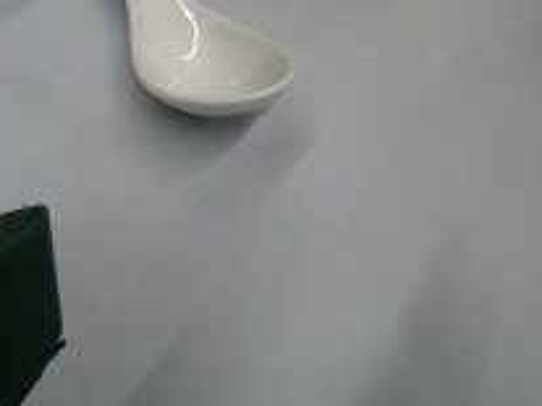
1. From the camera, how far is the spoon at (200, 43)? Reply in plain English.
Approximately 176 millimeters.
2. Guess how far point (404, 6) is from the lens. Reply in plain English.
219 millimeters or so.
3. Of point (412, 331) and point (208, 69), which lies nearer to the camera? Reply in plain English.
Point (412, 331) is closer.
4. Tell me which of point (202, 85) and point (229, 271) is more distant from the lens. Reply in plain English.
point (202, 85)
5. Give me the depth of point (511, 161). Reply in plain English.
It's about 177 millimeters away.
6. Please report the distance between the lens and point (443, 273). Reply in plain English.
Roughly 149 millimeters.
